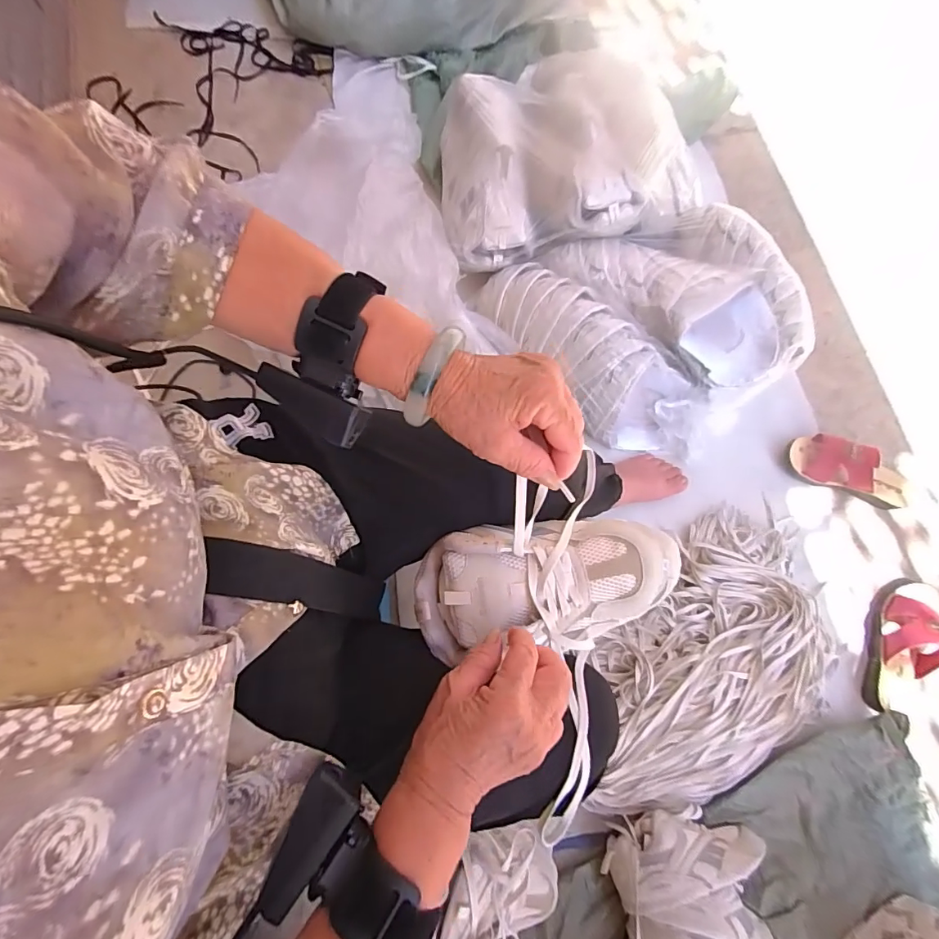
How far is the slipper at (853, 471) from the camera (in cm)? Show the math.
Edge pixels: (788, 447), (905, 487)
True size parallel to the image plane ~ 22.0 cm
Size in pixels = sqrt((905 - 788)**2 + (487 - 447)**2) = 124 px
Focal length ~ 470 px
Depth = focal length * true size / size in pixels = 470 * 22.0 / 124 = 83.4 cm
